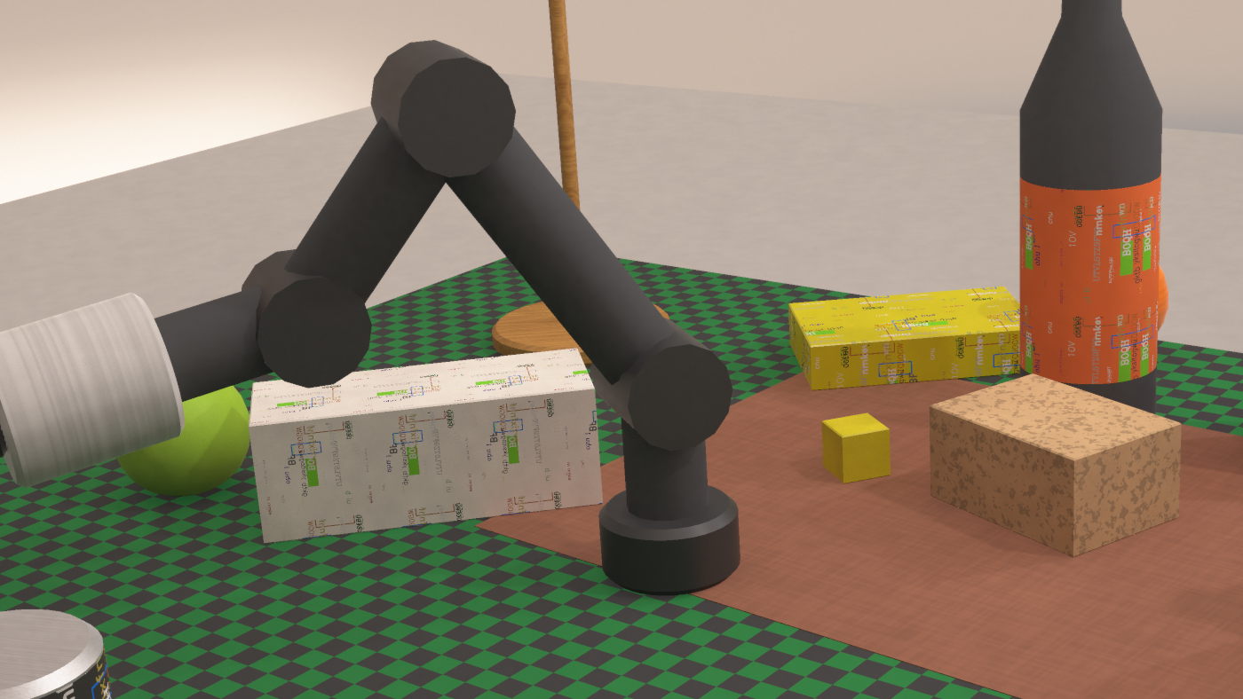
Q: how far away is pixel (1191, 467) from the camera in this shot
Give it in centimetres.
A: About 105.9 cm
Q: I want to know how far the box seen at (1056, 463) is from the camera. Give it in centimetres.
A: About 95.4 cm
Q: Find the depth of the block seen at (856, 448). Give it in centimetres.
A: About 106.4 cm
